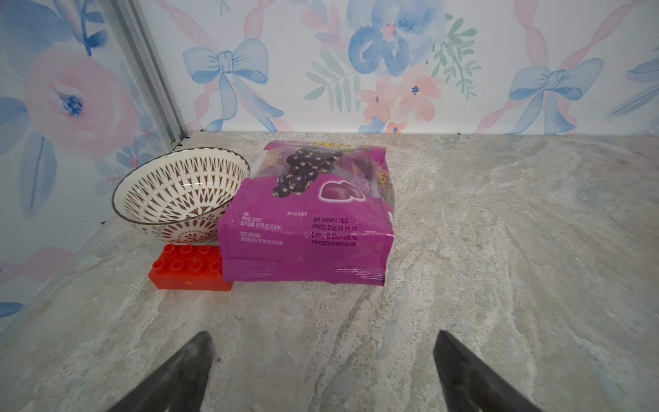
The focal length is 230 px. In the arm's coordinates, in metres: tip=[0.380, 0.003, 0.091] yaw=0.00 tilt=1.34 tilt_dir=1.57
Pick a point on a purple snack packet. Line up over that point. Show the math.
Purple snack packet: pixel (306, 220)
Where the gripper would land: (326, 397)
Offset right in the picture ~ -0.013 m
Offset up in the picture ~ 0.083 m
Picture right, in the arm's axes = (cos(yaw), sin(yaw)) = (cos(0.00), sin(0.00)) = (1.000, 0.000)
Picture up, in the arm's axes = (-sin(yaw), cos(yaw)) = (0.000, 1.000)
Move = offset right * picture right + offset up * picture up = -0.013 * (1.000, 0.000) + 0.083 * (0.000, 1.000) = (-0.013, 0.083) m
New position = tip + move = (0.380, 0.003) + (-0.013, 0.083) = (0.367, 0.086) m
Distance to move = sqrt((-0.013)**2 + 0.083**2) = 0.084 m
Lined up before moving (within 0.02 m)? 0.084 >= 0.02, so no
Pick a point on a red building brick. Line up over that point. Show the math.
Red building brick: pixel (189, 266)
Where the gripper would land: (326, 397)
Offset right in the picture ~ -0.114 m
Offset up in the picture ~ 0.080 m
Picture right, in the arm's axes = (cos(yaw), sin(yaw)) = (cos(0.00), sin(0.00)) = (1.000, 0.000)
Picture up, in the arm's axes = (-sin(yaw), cos(yaw)) = (0.000, 1.000)
Move = offset right * picture right + offset up * picture up = -0.114 * (1.000, 0.000) + 0.080 * (0.000, 1.000) = (-0.114, 0.080) m
New position = tip + move = (0.380, 0.003) + (-0.114, 0.080) = (0.266, 0.083) m
Distance to move = sqrt((-0.114)**2 + 0.080**2) = 0.139 m
Lined up before moving (within 0.02 m)? 0.139 >= 0.02, so no
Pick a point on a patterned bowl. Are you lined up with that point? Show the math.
Patterned bowl: pixel (179, 193)
Where the gripper would land: (326, 397)
Offset right in the picture ~ -0.158 m
Offset up in the picture ~ 0.163 m
Picture right, in the arm's axes = (cos(yaw), sin(yaw)) = (cos(0.00), sin(0.00)) = (1.000, 0.000)
Picture up, in the arm's axes = (-sin(yaw), cos(yaw)) = (0.000, 1.000)
Move = offset right * picture right + offset up * picture up = -0.158 * (1.000, 0.000) + 0.163 * (0.000, 1.000) = (-0.158, 0.163) m
New position = tip + move = (0.380, 0.003) + (-0.158, 0.163) = (0.222, 0.166) m
Distance to move = sqrt((-0.158)**2 + 0.163**2) = 0.227 m
Lined up (within 0.02 m)? 0.227 >= 0.02, so no
